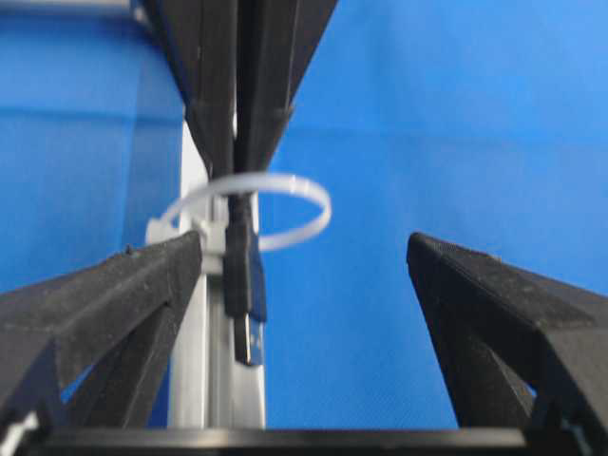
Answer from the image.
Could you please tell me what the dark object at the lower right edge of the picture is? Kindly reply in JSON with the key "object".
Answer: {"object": "gripper finger"}
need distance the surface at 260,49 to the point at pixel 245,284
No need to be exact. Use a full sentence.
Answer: From the surface at 260,49 to the point at pixel 245,284 it is 0.06 m.
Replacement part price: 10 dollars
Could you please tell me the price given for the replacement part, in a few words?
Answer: 10 dollars
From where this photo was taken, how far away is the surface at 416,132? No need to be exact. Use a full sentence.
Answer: Along the camera's viewing axis, the surface at 416,132 is 0.29 m out.
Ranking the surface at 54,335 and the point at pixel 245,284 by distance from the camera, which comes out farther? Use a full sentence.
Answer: As for the surface at 54,335 and the point at pixel 245,284, the farther away is the point at pixel 245,284.
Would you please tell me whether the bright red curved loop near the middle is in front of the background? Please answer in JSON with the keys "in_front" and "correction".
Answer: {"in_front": true, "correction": "The curved loop is white, not bright red."}
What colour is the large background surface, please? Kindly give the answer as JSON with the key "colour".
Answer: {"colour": "blue"}
